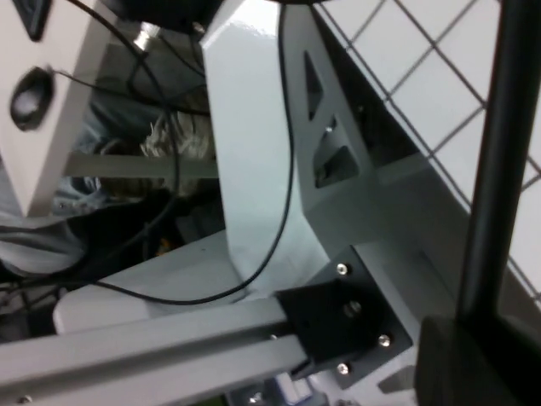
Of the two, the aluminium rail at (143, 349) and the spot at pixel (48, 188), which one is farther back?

spot at pixel (48, 188)

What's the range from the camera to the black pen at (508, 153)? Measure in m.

0.095

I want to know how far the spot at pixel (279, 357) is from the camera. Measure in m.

0.254

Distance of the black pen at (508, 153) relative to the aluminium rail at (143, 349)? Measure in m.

0.171

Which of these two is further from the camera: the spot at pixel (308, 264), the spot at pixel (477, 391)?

spot at pixel (308, 264)

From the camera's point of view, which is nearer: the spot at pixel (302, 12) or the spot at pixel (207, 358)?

spot at pixel (207, 358)

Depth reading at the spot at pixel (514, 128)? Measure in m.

0.094

